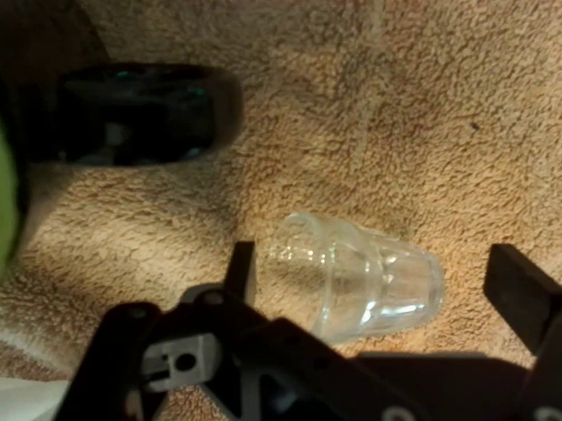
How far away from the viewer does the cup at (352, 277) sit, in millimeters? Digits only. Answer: 190
